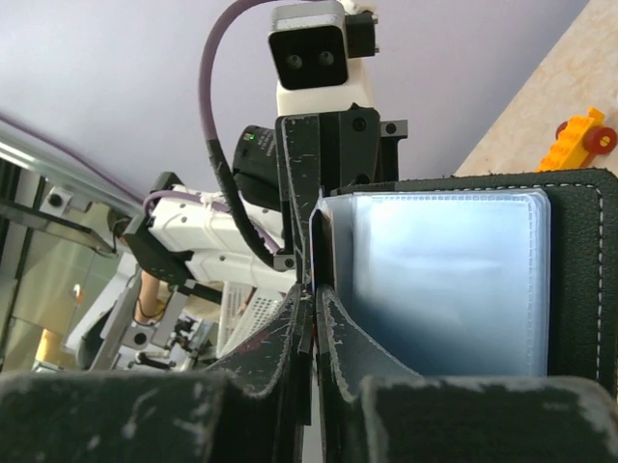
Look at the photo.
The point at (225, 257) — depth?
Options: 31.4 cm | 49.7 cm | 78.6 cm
49.7 cm
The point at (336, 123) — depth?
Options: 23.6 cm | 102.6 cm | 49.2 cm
23.6 cm
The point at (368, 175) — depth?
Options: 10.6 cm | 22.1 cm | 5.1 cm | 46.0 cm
22.1 cm
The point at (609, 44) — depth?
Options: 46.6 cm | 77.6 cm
46.6 cm
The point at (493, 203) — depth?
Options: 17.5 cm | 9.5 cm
9.5 cm
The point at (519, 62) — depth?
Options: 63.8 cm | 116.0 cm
63.8 cm
